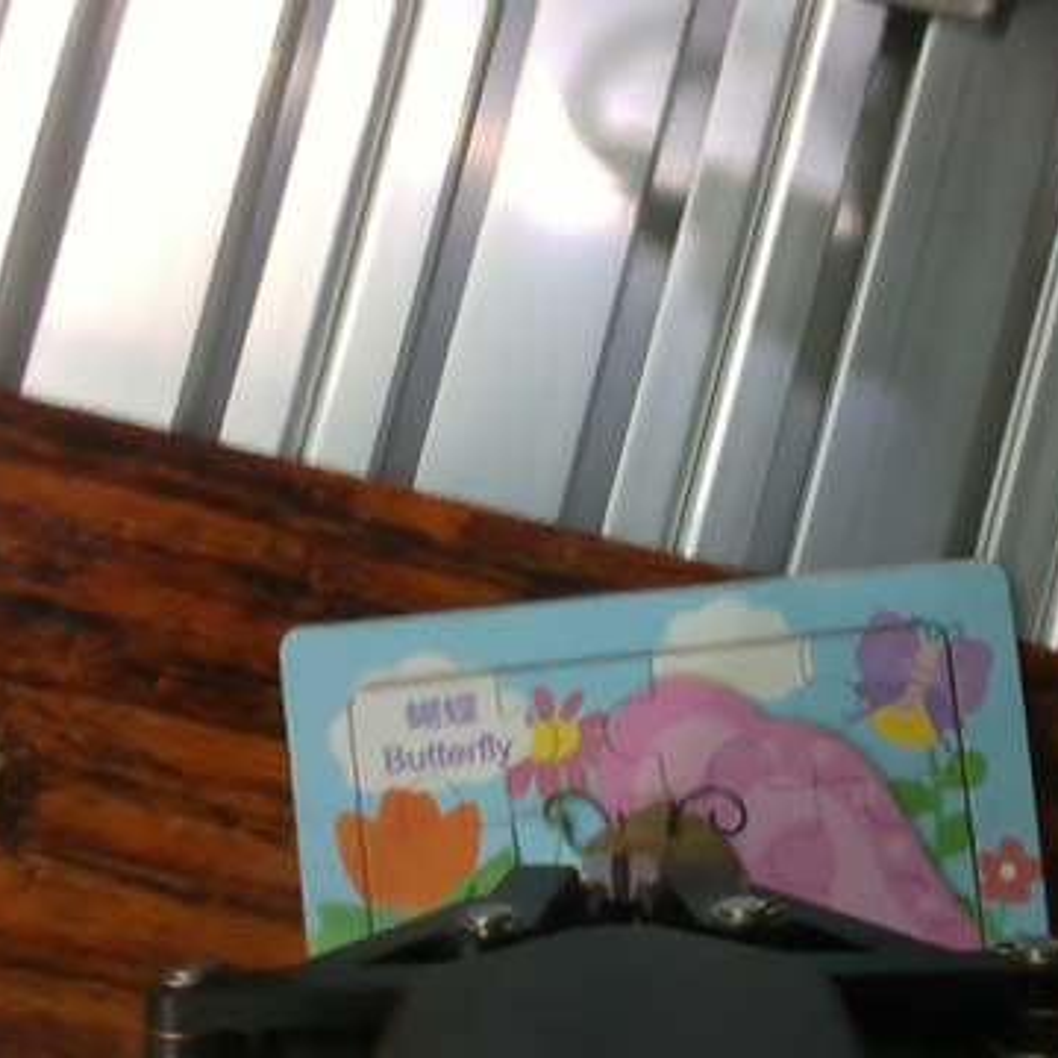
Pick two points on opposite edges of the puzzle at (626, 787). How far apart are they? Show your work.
Real size ≈ 14.7 cm
Edge pixels: (297, 819), (1023, 750)
Size in the image = sqrt((1023 - 297)^2 + (819 - 750)^2) = 729 px
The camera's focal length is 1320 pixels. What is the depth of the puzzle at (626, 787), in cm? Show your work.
Distance from the camera = focal length * real size / size in the image = 1320 * 14.7 / 729 = 26.6 cm
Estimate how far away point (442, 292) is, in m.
0.274
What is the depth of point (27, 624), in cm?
26.4
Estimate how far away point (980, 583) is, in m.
0.273
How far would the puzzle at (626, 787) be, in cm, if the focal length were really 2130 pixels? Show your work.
Distance from the camera = focal length * real size / size in the image = 2130 * 14.7 / 729 = 43.0 cm
